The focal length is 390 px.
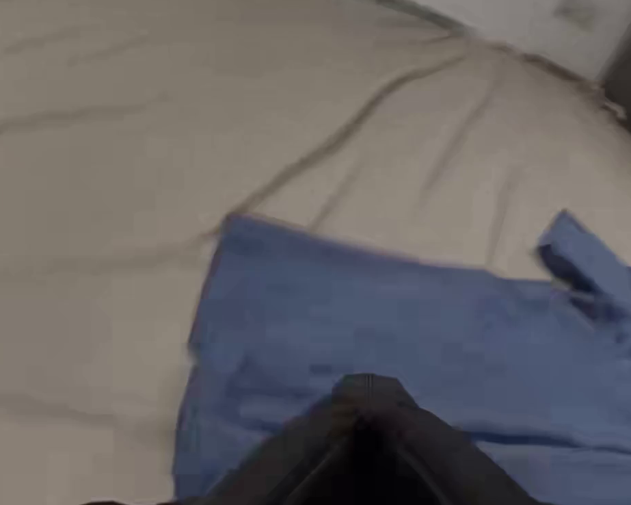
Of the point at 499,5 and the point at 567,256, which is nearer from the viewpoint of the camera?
the point at 567,256

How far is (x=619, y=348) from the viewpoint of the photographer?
0.34m

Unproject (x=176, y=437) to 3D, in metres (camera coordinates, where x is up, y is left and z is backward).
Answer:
(-0.122, 0.095, -0.232)

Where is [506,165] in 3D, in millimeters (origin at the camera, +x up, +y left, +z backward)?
(126, -282, -516)

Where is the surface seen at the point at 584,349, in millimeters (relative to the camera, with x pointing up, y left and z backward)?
(-110, -276, -333)

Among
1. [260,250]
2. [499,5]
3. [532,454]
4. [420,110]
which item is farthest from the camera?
[499,5]

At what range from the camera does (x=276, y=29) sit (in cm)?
64.1

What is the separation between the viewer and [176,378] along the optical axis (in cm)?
25.9

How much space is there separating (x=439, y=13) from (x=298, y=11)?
552 millimetres

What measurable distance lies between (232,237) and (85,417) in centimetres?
19.0

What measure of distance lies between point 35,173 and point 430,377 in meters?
0.41

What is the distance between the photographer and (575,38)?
104.1cm

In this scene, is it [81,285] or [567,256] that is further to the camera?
[567,256]

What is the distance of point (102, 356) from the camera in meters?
0.25

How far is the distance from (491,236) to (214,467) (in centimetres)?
36.4

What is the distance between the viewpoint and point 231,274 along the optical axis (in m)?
0.32

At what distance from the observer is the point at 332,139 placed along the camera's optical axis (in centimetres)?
45.8

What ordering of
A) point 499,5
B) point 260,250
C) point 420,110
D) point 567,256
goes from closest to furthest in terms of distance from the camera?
point 260,250, point 567,256, point 420,110, point 499,5

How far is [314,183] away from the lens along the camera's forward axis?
0.40m

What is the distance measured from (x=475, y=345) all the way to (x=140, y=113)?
1.436ft

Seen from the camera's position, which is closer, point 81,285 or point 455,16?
point 81,285

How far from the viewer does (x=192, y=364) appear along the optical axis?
0.27 m

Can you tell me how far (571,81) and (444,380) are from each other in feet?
3.79
